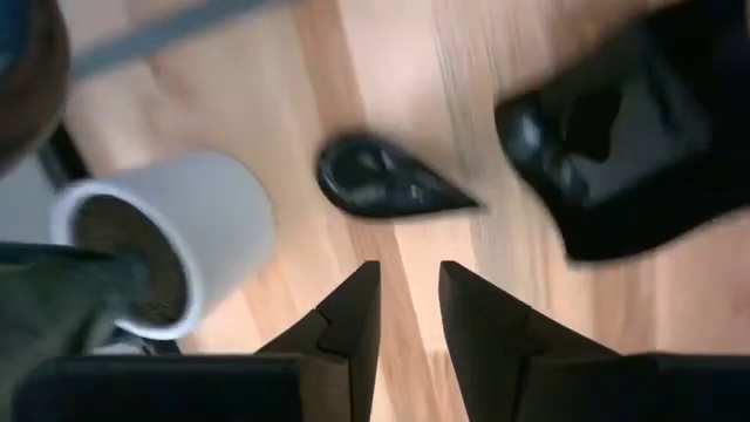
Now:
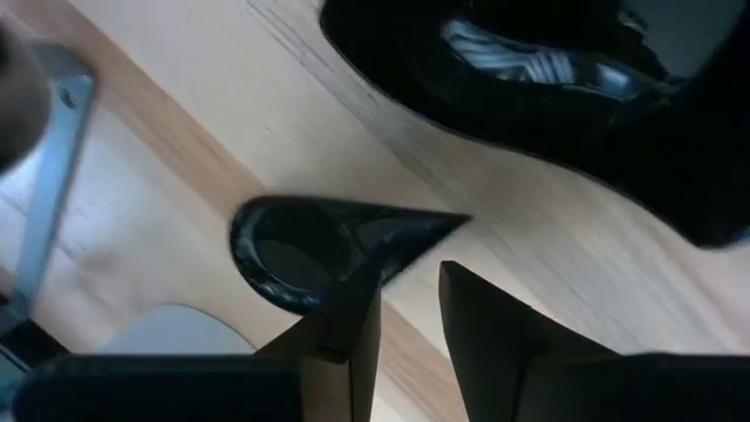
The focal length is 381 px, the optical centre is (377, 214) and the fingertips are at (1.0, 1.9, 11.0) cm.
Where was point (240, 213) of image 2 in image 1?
[336, 138]
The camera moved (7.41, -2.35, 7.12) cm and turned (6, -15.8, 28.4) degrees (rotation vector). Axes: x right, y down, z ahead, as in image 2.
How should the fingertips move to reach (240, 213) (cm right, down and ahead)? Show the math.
In image 1: (336, 138)
Lens distortion: small
Without the rotation = (336, 138) rotated by (-6, 15.8, -28.4) degrees = (416, 180)
Disparity in x = 416 - 240 = 176 px
Pixels from centre = 416 - 377 = 39 px
Depth = (focal length * move right - pixels from centre * move ahead) / disparity = (381 * 7.41 - 39 * 7.12) / 176 = (2823.21 - 277.68) / 176 = 2545.53 / 176 = 14.5 cm
Right of the camera = (x - centre x) * depth / focal length = (240 - 377) * 14.5 / 381 = -5.2 cm
Down from the camera = (y - centre y) * depth / focal length = (213 - 214) * 14.5 / 381 = 0.0 cm
Offset = (right, down, depth) - fingertips = (-5.2, 0.0, 14.5) - (1.0, 1.9, 11.0) = (-6.2, -1.9, 3.5) cm
If I closed now, would that point be between the fingertips? no
